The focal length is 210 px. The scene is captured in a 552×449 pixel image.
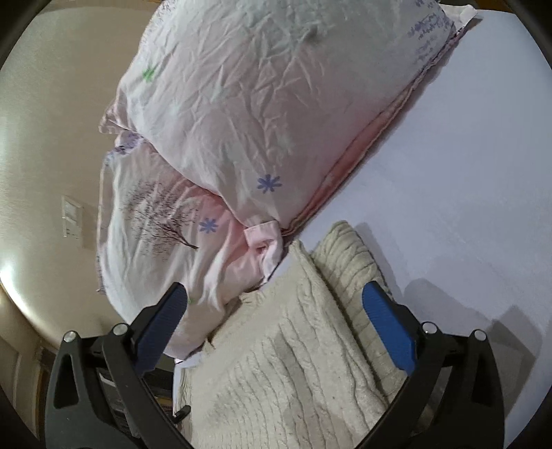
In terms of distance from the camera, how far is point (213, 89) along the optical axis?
0.576 feet

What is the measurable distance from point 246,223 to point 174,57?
9.08 inches

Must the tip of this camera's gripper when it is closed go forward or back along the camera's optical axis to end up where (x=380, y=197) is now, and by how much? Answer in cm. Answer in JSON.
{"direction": "forward", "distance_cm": 4.2}

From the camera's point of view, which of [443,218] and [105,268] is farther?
[105,268]

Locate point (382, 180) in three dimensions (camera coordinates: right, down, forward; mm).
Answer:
(98, -42, 175)

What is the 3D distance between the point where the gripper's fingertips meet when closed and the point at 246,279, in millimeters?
169

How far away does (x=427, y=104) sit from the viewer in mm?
142

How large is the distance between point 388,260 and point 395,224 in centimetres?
2.9

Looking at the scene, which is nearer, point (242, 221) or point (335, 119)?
point (335, 119)

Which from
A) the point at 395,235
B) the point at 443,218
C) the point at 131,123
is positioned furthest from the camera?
the point at 131,123

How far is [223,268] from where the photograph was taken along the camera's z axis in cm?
28.8

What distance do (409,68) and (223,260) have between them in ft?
1.082

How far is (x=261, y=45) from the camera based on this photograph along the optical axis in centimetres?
14.3

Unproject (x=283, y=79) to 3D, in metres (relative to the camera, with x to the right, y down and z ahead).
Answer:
(0.008, -0.133, 0.160)

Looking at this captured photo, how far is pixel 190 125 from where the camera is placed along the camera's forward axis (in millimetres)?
203

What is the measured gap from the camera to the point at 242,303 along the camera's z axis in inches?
12.15

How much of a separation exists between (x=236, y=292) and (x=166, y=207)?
0.524ft

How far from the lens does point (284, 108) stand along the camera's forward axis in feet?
0.578

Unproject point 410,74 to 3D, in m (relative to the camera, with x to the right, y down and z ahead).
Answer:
(0.141, -0.158, 0.145)

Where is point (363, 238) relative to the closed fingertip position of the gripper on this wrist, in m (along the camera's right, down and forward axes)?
(0.075, -0.027, 0.045)

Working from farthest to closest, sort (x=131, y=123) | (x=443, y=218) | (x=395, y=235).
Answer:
(x=131, y=123) → (x=395, y=235) → (x=443, y=218)

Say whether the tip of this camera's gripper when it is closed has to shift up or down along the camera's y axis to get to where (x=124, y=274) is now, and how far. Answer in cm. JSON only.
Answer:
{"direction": "down", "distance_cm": 5.3}

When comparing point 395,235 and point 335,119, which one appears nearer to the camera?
point 395,235

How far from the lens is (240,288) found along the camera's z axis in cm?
29.6

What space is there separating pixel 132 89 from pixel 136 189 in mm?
160

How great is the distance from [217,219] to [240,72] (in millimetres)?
191

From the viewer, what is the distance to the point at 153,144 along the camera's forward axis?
9.64 inches
